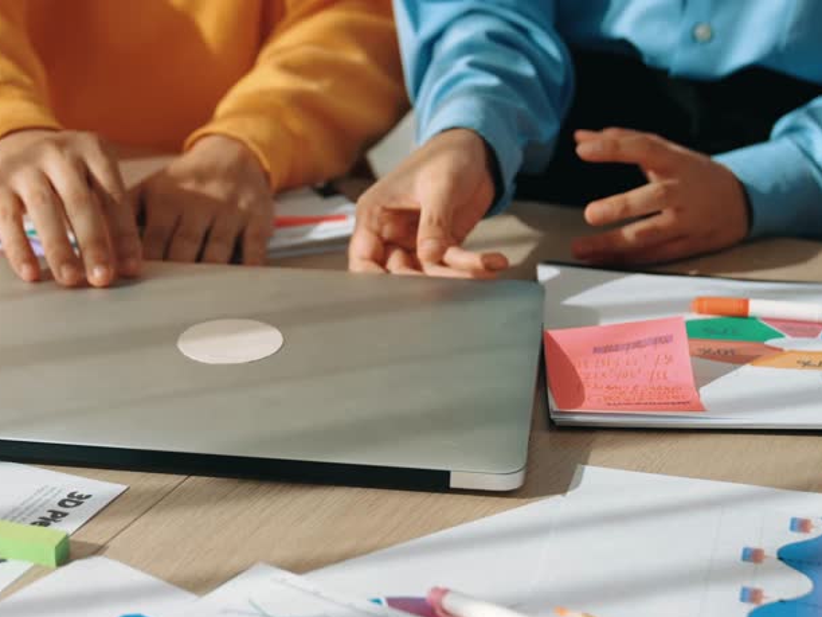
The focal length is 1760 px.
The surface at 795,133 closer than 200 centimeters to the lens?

yep

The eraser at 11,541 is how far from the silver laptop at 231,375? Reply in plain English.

Taking depth into account, the silver laptop at 231,375 and the eraser at 11,541 are 14.5 centimeters apart.

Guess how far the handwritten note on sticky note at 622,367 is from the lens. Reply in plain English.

The depth at the handwritten note on sticky note at 622,367 is 89.3 centimeters.

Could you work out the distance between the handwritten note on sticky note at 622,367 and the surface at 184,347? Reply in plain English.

Measured point to point, the handwritten note on sticky note at 622,367 and the surface at 184,347 are 22.2 centimeters apart.

